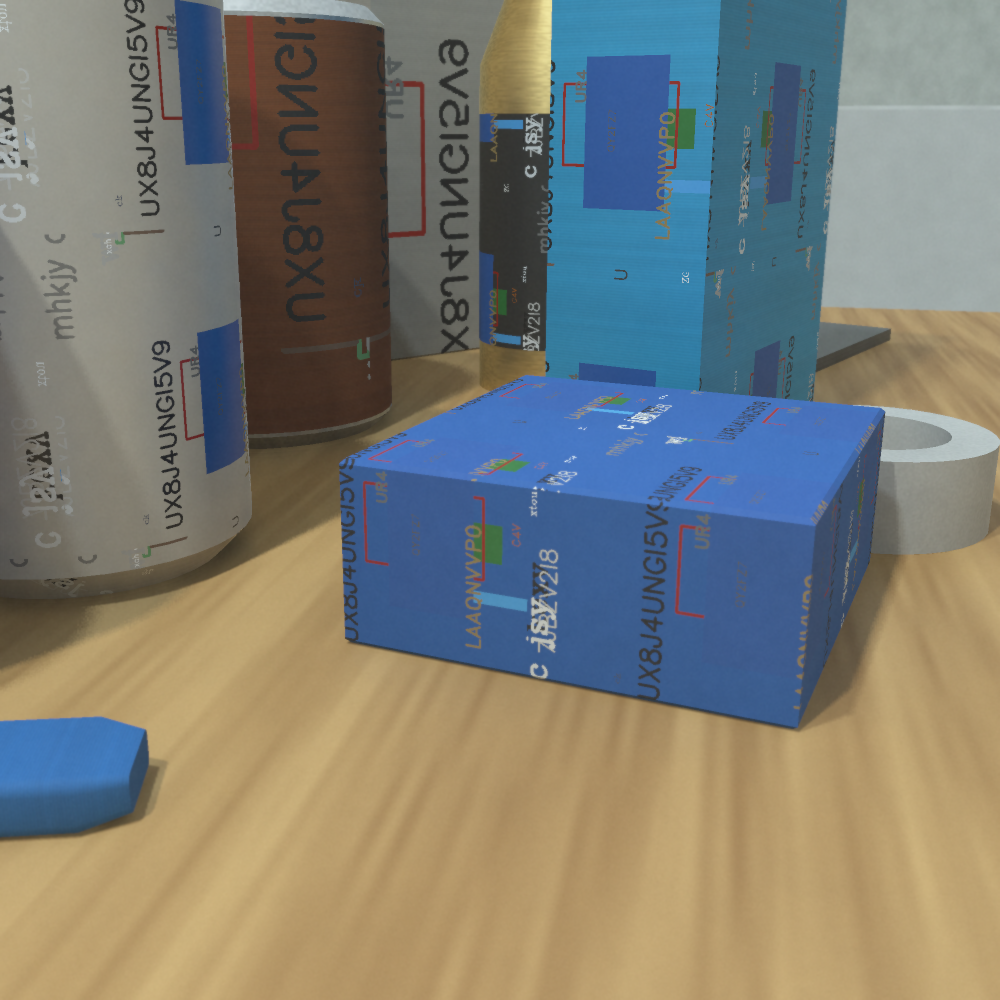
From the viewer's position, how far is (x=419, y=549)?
0.186 metres

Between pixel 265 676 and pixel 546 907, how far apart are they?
0.070 meters

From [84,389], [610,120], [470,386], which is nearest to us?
[84,389]

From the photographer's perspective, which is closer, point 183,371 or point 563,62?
point 183,371

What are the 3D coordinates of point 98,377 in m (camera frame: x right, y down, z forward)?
(-0.067, -0.020, 0.200)

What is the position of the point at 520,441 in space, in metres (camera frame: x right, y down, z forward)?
(0.003, -0.010, 0.198)

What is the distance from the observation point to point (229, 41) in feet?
0.921

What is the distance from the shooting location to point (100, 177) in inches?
7.55

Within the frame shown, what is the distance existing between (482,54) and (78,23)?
26.3cm

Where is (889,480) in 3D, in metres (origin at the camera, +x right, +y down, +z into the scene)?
(0.076, -0.004, 0.235)

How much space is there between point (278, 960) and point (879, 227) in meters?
1.667

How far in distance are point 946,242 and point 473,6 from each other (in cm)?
134.4

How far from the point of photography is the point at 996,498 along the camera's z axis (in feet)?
0.906

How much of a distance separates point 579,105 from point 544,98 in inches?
3.61

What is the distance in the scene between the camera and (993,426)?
34.3 cm

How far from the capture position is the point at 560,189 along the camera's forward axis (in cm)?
26.9

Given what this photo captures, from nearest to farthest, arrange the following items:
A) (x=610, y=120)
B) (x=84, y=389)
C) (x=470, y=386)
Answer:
(x=84, y=389) → (x=610, y=120) → (x=470, y=386)

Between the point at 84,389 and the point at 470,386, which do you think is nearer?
the point at 84,389

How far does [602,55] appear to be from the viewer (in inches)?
10.08

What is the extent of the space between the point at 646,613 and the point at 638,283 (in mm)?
113

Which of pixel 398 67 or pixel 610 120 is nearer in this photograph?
pixel 610 120

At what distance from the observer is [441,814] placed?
14.8 cm

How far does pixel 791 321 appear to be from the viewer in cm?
31.5
